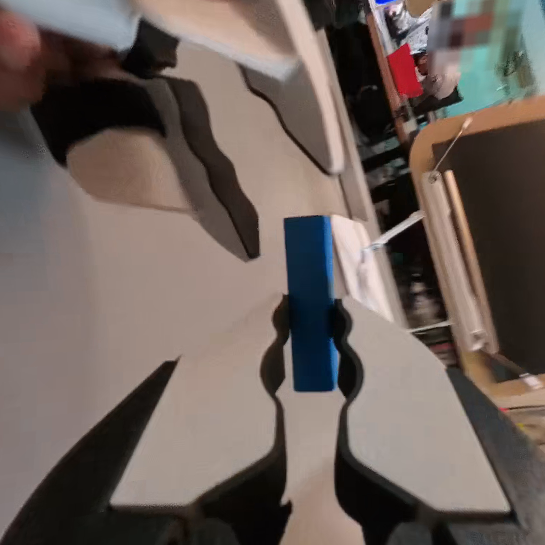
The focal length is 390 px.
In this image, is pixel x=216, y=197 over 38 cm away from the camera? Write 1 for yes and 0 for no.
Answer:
0
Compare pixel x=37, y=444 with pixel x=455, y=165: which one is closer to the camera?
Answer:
Pixel x=37, y=444.
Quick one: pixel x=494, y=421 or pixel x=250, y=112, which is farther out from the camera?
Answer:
Pixel x=250, y=112.
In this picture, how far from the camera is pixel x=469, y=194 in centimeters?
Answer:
44.1 cm.
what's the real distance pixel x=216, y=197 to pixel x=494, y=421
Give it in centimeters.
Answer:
12.8 cm.
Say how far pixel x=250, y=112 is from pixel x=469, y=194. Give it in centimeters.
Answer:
25.8 cm.
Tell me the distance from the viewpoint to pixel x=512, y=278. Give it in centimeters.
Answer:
41.8 cm.
